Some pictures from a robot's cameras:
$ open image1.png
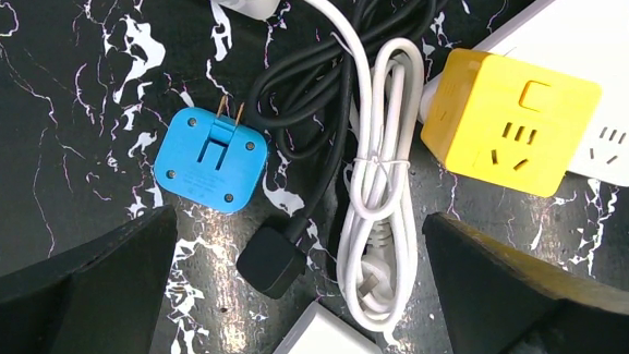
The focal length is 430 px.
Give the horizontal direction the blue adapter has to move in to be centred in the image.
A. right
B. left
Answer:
A.
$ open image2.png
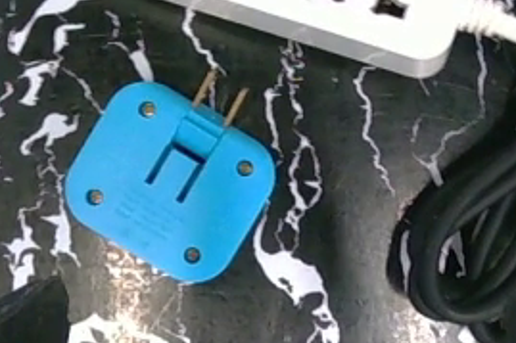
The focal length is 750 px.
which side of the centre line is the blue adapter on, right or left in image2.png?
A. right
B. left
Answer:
B.
